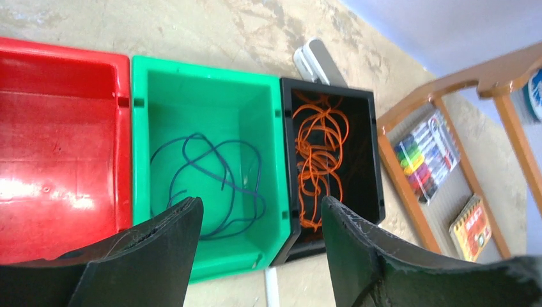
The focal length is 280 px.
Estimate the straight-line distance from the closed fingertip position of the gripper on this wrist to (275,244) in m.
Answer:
0.109

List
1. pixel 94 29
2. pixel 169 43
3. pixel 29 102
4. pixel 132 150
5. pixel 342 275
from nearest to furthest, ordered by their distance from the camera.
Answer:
pixel 342 275
pixel 132 150
pixel 29 102
pixel 94 29
pixel 169 43

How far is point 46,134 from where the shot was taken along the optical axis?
0.739ft

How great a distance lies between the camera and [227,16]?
32.1cm

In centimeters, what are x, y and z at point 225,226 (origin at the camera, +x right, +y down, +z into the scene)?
(-5.2, 7.4, 28.8)

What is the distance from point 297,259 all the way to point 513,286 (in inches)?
10.53

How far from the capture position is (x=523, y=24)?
384 millimetres

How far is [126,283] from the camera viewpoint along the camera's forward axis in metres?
0.072

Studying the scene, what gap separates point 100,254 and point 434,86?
1.562ft

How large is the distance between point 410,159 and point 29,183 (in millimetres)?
431

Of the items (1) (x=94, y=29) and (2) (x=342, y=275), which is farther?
(1) (x=94, y=29)

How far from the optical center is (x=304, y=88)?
0.856 feet

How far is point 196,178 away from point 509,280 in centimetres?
26.8

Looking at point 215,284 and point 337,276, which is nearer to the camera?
point 337,276

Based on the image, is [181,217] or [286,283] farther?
[286,283]

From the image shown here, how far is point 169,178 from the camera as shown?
0.267 m

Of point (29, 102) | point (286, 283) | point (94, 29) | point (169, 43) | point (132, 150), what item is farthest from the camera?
point (286, 283)

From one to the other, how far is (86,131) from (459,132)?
0.601 meters

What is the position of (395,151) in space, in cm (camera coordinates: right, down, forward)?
(17.4, -0.6, 39.6)

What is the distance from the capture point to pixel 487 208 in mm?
499

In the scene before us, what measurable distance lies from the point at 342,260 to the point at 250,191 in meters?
0.184

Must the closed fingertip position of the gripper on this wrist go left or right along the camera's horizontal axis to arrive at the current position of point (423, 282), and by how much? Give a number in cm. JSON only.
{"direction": "right", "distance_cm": 3.4}

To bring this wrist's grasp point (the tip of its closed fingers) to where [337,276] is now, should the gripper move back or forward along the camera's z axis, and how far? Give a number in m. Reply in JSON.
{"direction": "back", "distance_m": 0.036}

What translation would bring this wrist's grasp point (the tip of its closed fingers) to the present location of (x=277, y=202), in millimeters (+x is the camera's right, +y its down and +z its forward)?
(9, 15, 89)

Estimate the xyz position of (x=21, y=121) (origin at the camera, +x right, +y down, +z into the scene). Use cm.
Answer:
(-20.4, -2.8, 21.9)

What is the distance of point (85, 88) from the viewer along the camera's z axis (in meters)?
0.221

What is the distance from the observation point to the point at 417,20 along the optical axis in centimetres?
42.6
